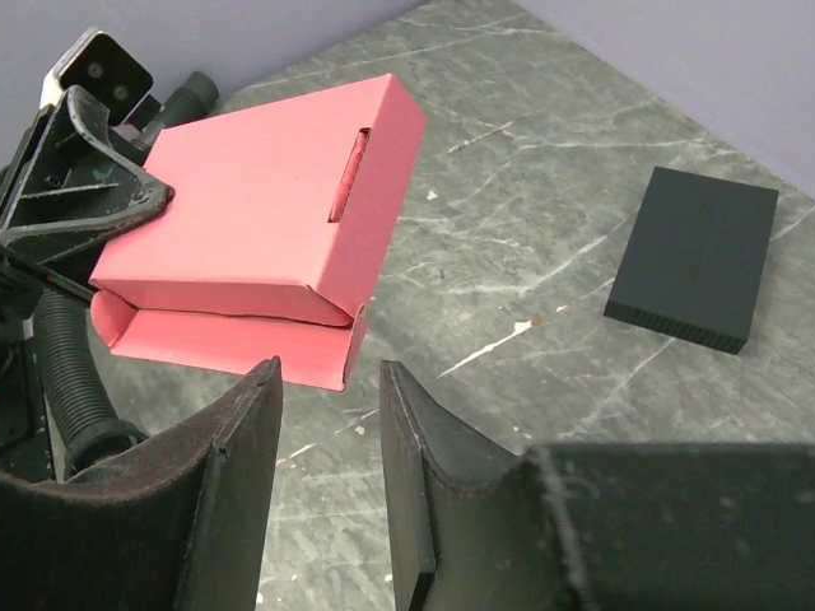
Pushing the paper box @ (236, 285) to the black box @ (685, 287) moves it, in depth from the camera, farther
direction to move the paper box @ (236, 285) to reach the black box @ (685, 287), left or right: right
